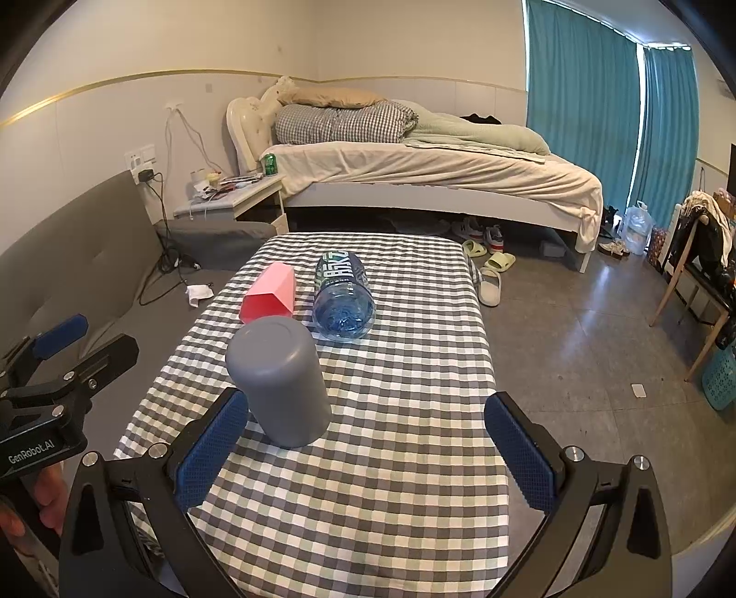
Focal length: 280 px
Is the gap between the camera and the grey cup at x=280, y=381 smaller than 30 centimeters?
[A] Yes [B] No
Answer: [A]
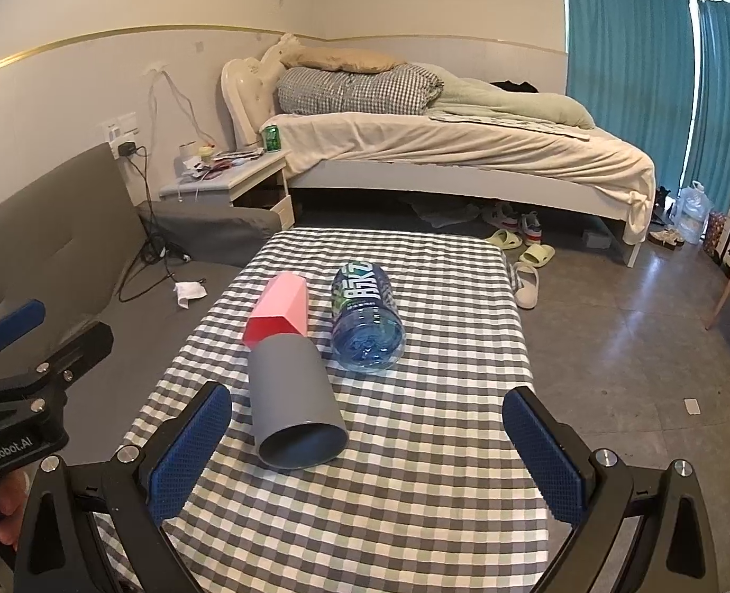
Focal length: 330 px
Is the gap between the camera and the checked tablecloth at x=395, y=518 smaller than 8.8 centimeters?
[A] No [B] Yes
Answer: [A]
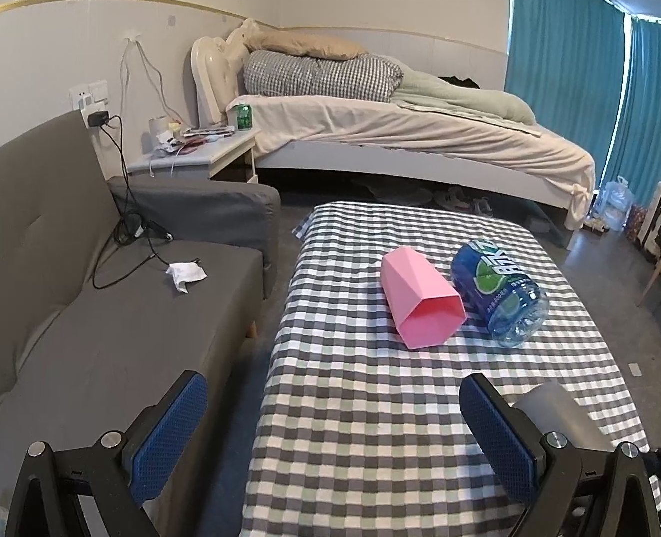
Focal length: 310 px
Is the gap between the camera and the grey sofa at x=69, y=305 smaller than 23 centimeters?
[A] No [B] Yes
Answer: [A]
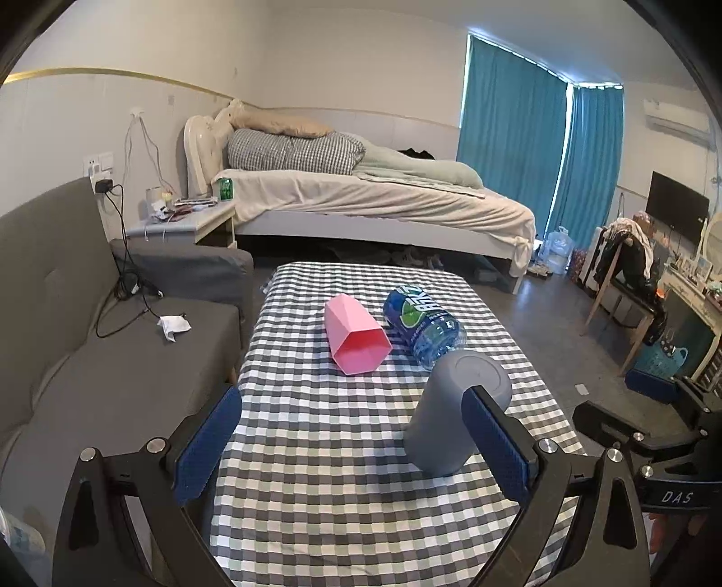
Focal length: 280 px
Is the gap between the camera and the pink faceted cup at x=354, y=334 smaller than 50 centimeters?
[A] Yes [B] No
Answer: [A]
